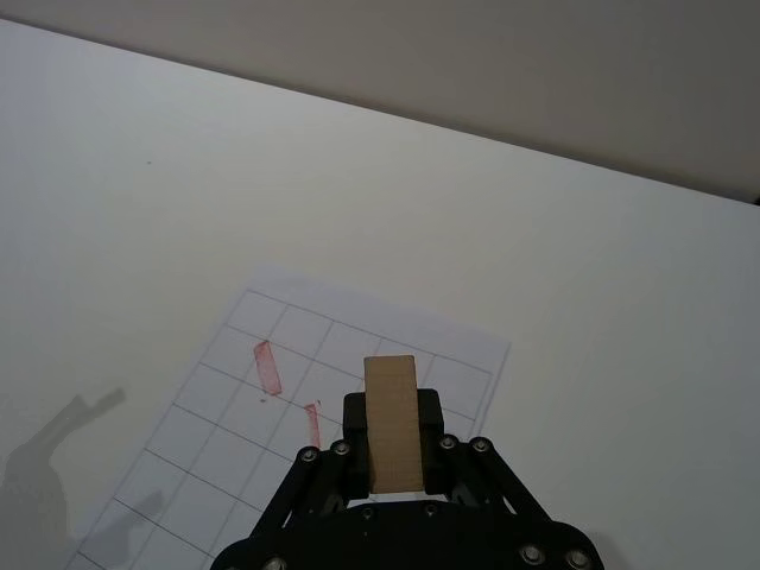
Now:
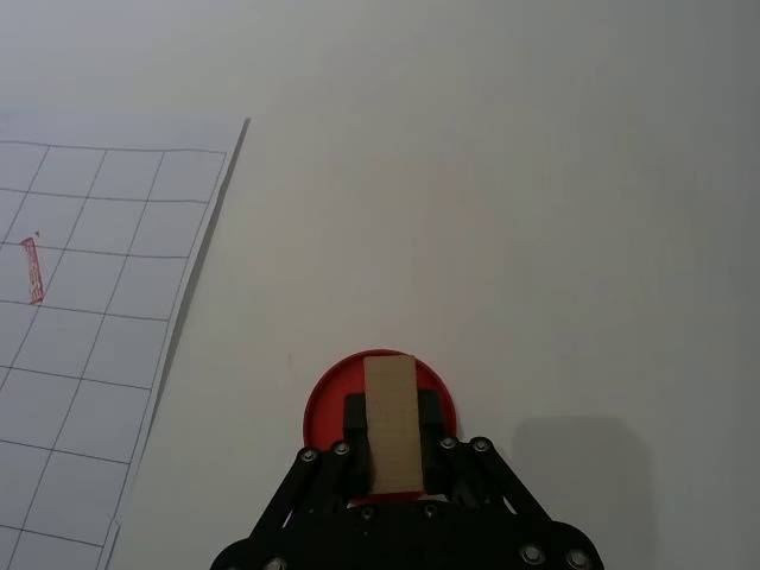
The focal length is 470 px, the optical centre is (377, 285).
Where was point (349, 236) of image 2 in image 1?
[597, 484]
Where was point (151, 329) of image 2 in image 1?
hidden
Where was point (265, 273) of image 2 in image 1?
hidden
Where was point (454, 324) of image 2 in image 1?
out of view
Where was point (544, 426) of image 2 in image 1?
out of view
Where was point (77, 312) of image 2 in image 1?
hidden
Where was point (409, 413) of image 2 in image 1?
moved
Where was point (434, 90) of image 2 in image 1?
[685, 354]
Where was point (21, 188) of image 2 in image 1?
[302, 348]
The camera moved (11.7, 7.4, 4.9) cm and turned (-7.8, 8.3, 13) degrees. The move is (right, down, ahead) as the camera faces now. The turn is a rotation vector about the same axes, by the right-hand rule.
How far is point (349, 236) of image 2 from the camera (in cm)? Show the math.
In image 1: (597, 484)
Lens distortion: small
Without the rotation = (597, 484) rotated by (7.8, -8.3, -13) degrees = (540, 362)
Parallax in x = 540 - 349 = 191 px
Pixels from centre = 540 - 377 = 163 px
Depth = (focal length * move right - pixels from centre * move ahead) / parallax = (470 * 11.7 - 163 * 4.9) / 191 = (5499 - 798.7) / 191 = 4700.3 / 191 = 24.6 cm
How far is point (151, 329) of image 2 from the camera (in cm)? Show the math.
In image 1: hidden, so can't triangulate
Depth by eye ≈ 23.5 cm
